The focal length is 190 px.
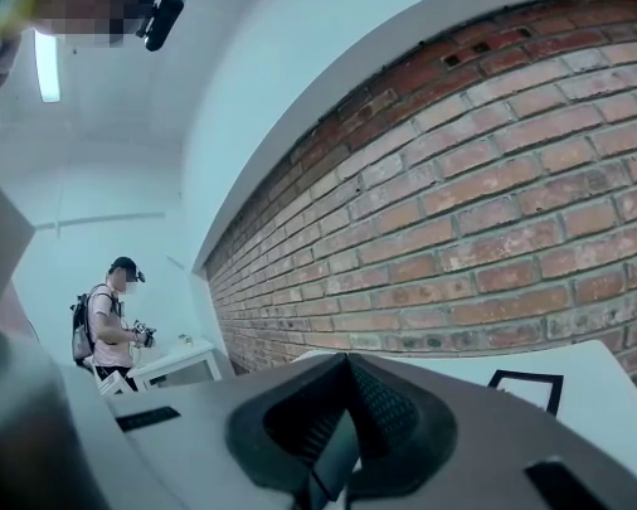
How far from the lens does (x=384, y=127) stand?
386 millimetres

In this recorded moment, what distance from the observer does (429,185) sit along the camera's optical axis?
32.9 cm

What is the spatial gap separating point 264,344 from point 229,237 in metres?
0.683

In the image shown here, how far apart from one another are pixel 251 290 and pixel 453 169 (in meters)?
1.022

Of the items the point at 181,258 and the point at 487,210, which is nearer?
the point at 487,210

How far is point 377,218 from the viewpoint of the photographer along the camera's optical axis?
0.427 meters

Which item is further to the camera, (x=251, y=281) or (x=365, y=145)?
(x=251, y=281)

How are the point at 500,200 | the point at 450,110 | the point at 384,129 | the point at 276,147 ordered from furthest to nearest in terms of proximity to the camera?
1. the point at 276,147
2. the point at 384,129
3. the point at 450,110
4. the point at 500,200

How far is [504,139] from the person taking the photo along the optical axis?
211mm

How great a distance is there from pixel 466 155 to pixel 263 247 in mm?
794

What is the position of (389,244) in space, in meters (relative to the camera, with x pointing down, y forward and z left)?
(-0.024, 0.410, -0.160)

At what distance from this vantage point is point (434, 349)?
0.342m

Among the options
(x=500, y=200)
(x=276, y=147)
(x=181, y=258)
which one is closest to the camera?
(x=500, y=200)

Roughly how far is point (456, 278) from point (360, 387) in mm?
329

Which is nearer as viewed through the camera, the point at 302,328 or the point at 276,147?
the point at 276,147

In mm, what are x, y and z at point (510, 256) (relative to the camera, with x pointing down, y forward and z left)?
(-2, 228, -327)

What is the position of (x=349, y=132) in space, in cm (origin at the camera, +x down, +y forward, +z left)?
(-32.9, 46.0, -7.3)

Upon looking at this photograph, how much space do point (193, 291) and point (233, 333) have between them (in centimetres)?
74.9

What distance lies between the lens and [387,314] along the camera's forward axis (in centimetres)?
42.8

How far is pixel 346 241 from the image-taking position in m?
0.501

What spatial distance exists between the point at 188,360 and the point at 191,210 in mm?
1121

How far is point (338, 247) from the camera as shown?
52.6cm

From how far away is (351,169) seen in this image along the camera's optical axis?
1.535 feet
